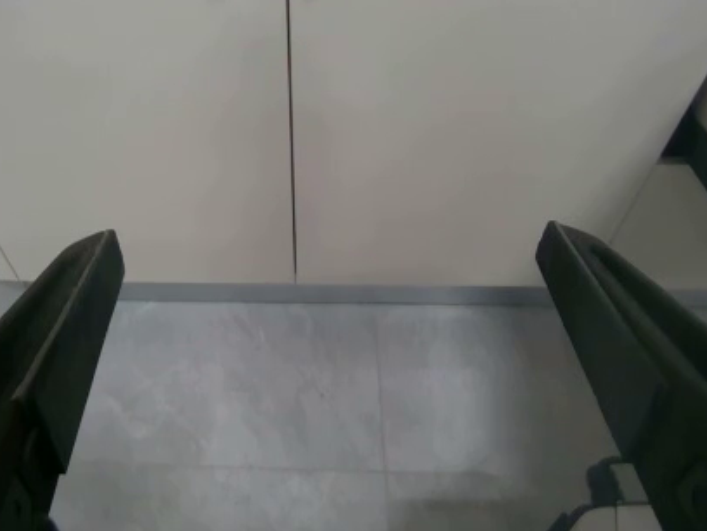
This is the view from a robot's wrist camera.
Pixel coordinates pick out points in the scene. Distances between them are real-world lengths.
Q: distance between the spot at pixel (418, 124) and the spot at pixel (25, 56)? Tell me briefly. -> Looks like 41.4 cm.
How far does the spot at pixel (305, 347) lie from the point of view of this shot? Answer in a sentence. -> The camera is 89.2 cm from the spot at pixel (305, 347).
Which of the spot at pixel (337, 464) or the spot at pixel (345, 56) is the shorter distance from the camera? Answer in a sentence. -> I'd say the spot at pixel (345, 56).
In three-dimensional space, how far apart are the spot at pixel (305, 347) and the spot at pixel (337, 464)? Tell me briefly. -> Straight line: 19.6 cm.
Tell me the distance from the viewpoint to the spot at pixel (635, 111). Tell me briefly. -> Roughly 62.4 cm.
